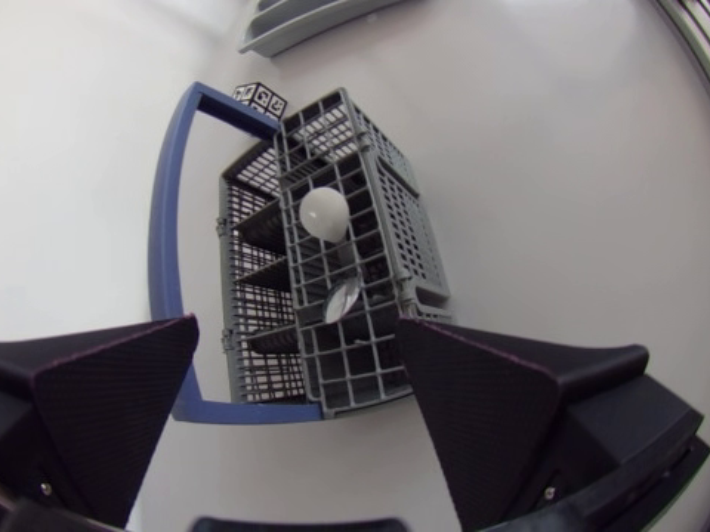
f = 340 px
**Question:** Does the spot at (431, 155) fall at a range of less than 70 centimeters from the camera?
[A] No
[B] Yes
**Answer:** B

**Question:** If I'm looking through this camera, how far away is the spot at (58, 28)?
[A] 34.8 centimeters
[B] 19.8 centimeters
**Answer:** A

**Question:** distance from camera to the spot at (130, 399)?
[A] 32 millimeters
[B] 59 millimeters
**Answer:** B

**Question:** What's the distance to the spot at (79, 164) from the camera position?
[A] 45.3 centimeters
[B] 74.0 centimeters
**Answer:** A

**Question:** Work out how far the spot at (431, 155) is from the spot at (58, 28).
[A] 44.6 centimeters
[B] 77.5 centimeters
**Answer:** B

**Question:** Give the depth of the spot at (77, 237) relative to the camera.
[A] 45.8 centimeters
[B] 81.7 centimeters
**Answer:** A

